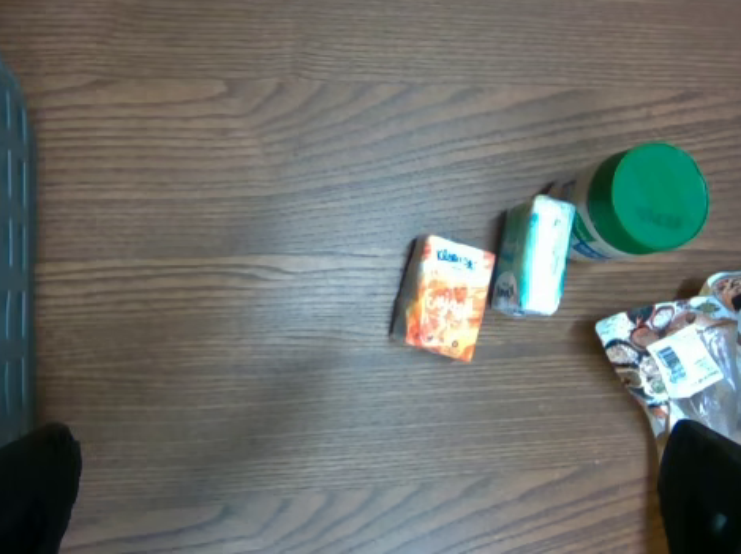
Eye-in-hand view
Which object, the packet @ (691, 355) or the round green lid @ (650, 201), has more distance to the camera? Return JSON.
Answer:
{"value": "packet"}
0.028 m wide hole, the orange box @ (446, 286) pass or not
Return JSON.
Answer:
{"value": false}
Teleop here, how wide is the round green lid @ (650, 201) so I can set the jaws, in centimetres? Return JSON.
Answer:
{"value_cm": 7.2}
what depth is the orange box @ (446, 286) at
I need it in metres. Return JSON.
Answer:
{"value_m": 0.336}
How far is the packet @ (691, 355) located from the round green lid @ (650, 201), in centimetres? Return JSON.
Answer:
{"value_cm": 12.2}
